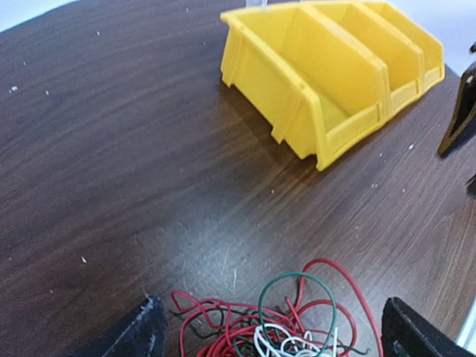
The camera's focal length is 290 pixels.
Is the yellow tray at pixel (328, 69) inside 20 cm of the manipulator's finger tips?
Nope.
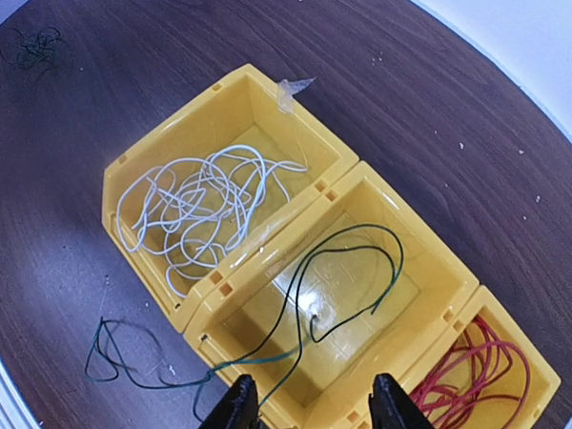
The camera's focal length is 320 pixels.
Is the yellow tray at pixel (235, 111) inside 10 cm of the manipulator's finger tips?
Nope.
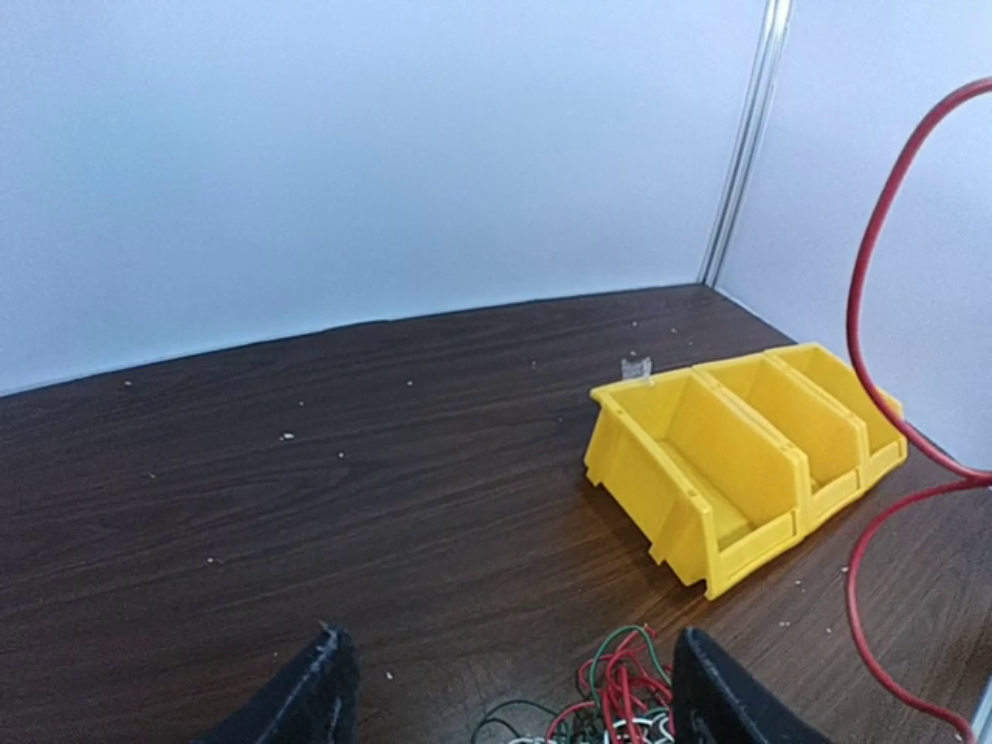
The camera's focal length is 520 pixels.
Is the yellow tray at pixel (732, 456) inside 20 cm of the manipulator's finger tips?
Nope.
